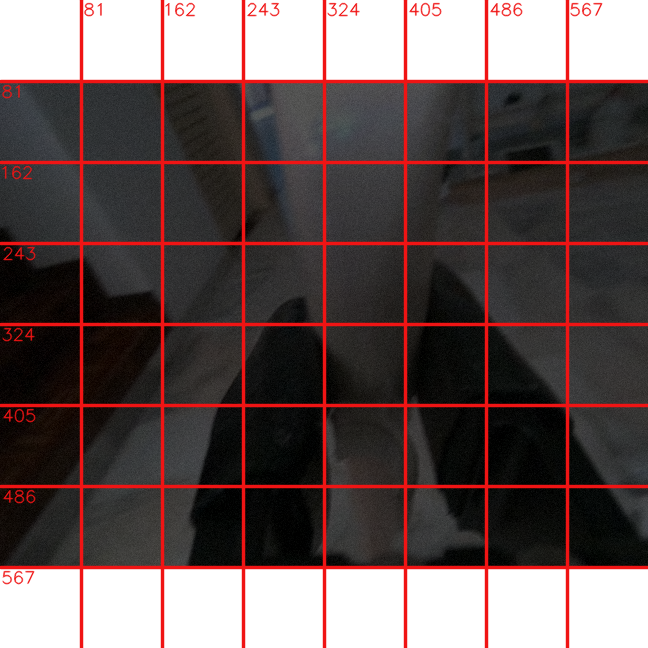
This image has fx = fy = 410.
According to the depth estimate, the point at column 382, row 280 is 62 millimetres from the camera.
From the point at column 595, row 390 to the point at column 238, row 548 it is 1098 millimetres.
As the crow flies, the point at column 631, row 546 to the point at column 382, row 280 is 66 millimetres.
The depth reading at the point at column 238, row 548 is 76 millimetres.
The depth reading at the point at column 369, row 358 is 71 millimetres.
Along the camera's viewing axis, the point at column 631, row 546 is 74 millimetres out.
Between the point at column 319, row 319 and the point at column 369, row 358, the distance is 11 millimetres.
